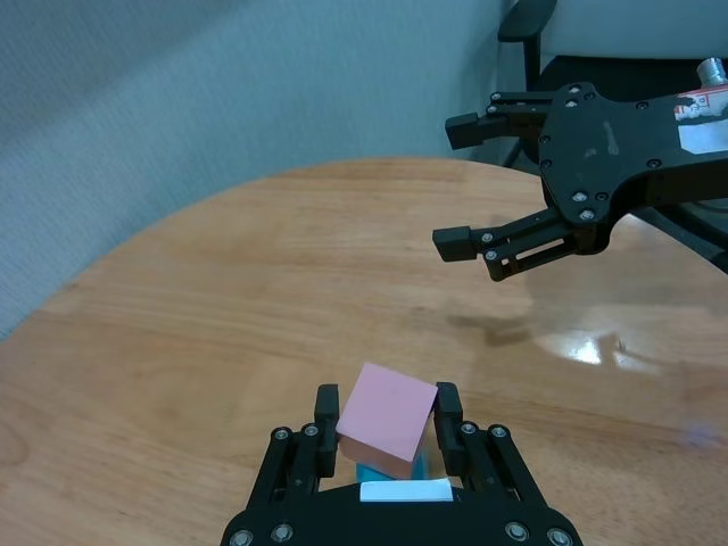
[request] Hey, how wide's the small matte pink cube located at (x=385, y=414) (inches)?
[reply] 1.2
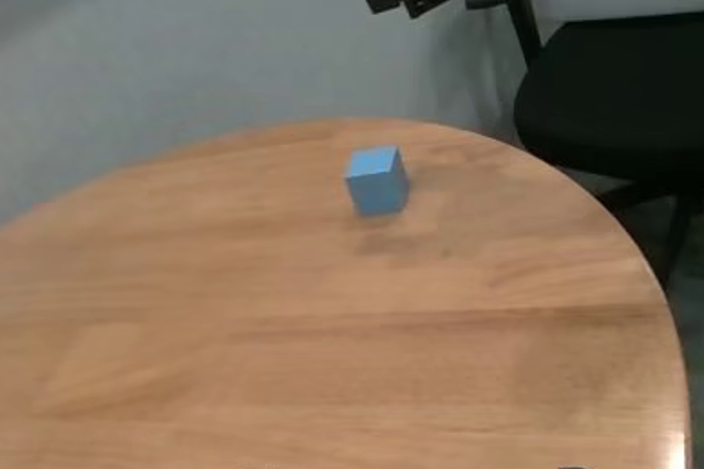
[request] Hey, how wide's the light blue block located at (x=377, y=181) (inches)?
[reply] 1.4
